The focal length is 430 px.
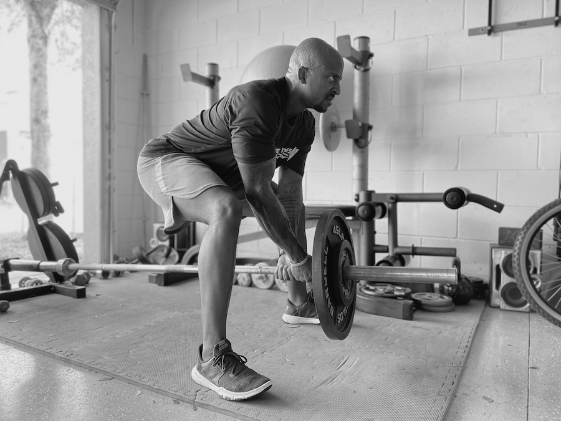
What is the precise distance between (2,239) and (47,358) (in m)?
5.80

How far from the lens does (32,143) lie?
20.7ft

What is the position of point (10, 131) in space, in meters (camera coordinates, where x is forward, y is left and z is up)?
(7.45, 4.70, 1.38)

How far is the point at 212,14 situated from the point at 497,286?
332 cm

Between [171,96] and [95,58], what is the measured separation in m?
0.76

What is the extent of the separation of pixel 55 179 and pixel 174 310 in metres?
5.09

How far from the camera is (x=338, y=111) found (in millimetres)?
3291

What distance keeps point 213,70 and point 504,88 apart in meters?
2.16

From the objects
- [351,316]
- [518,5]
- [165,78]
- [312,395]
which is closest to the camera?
[312,395]

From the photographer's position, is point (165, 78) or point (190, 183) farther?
point (165, 78)

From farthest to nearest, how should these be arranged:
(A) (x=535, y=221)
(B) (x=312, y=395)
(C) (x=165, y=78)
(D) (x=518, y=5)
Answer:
(C) (x=165, y=78) → (D) (x=518, y=5) → (A) (x=535, y=221) → (B) (x=312, y=395)

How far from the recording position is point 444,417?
132cm

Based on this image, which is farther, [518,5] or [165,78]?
[165,78]

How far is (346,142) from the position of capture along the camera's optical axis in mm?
3381

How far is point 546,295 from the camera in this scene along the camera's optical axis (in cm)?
244

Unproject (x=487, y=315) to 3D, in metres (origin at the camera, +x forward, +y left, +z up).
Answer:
(2.45, -1.19, -0.60)

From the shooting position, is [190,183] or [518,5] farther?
[518,5]

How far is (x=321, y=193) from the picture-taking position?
3.52m

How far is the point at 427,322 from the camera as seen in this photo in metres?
2.28

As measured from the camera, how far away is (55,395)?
1.45 metres

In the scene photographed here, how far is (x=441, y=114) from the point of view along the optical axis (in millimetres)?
3020

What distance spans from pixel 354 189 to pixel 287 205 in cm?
118

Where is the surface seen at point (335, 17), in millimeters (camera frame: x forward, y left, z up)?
(3395, -433, 1532)
